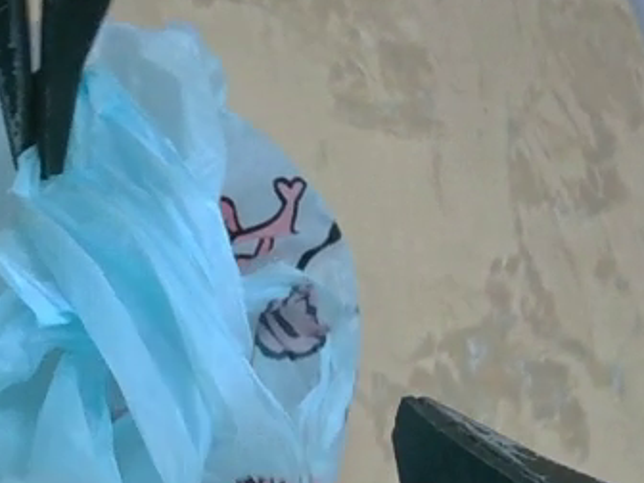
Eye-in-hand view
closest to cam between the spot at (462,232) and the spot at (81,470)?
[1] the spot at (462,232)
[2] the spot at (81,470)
2
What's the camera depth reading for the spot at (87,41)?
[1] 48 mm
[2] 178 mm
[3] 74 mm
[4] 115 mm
2
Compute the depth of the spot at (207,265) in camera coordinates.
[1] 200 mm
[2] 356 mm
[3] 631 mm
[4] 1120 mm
1
